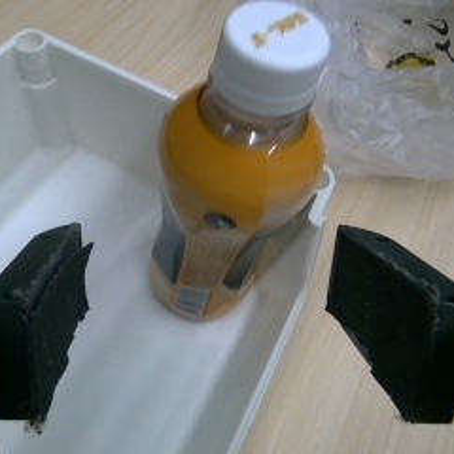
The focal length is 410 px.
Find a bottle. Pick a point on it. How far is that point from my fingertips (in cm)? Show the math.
Where the fingertips would meet: at (207, 254), depth ~ 11.4 cm
Bottle: at (241, 139), depth ~ 12.4 cm
Forward = object depth - fingertip depth = 12.4 - 11.4 = 1.0 cm
Right of the fingertips ~ 1.1 cm
Down from the fingertips ~ -3.4 cm
Straight-line distance = sqrt(forward**2 + right**2 + down**2) = sqrt(1.0**2 + 1.1**2 + (-3.4)**2) = 3.7 cm
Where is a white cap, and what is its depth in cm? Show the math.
Location: (273, 48)
Edges: (220, 42), (321, 75)
Span in pixels = sqrt((321 - 220)**2 + (75 - 42)**2) = 106 px
Real span ~ 2.8 cm
Depth = focal length * real span / span in pixels = 410 * 2.8 / 106 = 10.8 cm
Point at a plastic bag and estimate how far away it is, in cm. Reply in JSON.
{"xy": [443, 104], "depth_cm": 25.6}
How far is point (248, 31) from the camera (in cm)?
10.7
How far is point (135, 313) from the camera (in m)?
0.240
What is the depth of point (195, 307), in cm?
22.1
